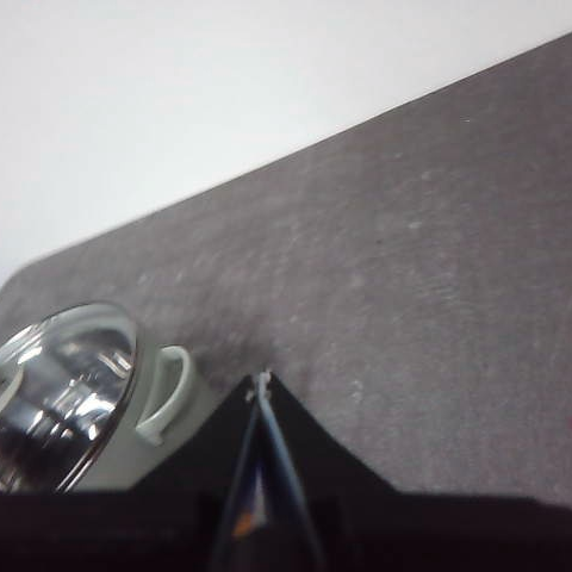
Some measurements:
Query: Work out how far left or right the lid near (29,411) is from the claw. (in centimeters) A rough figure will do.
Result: Left by 21cm.
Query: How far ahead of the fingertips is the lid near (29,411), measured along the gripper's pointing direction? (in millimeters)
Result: 311mm.
